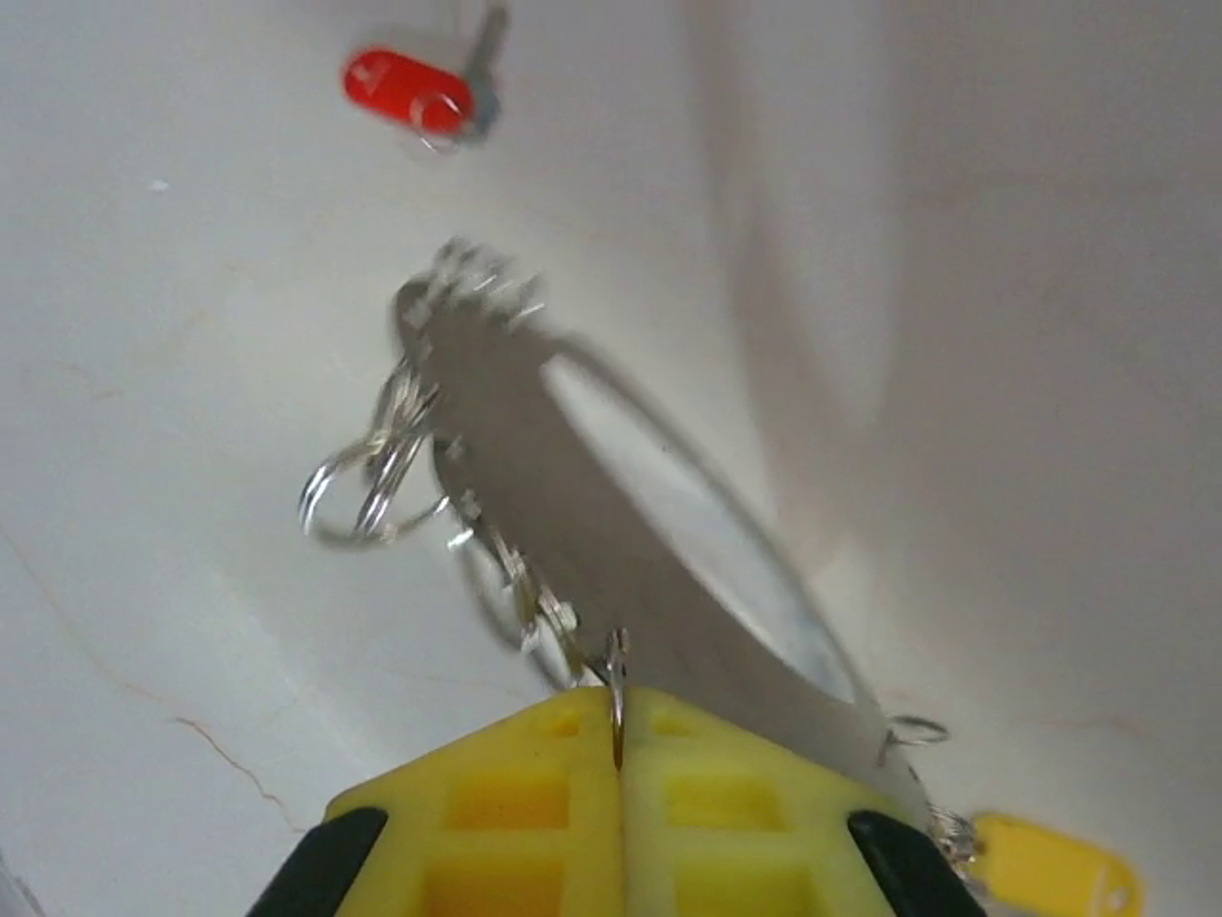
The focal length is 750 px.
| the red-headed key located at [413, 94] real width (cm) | 2.2 |
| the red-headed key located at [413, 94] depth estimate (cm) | 24.8 |
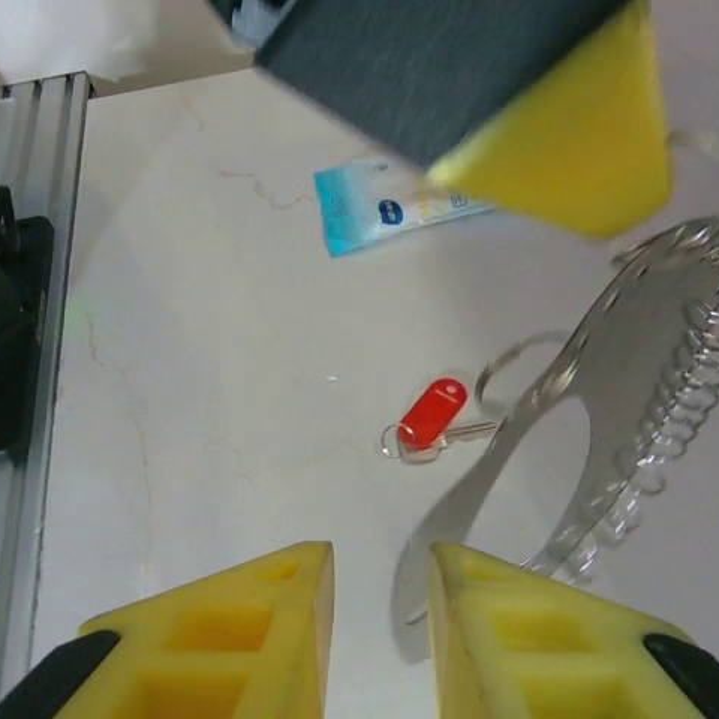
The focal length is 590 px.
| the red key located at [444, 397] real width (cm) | 2.1 |
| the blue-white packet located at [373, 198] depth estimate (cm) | 41.4 |
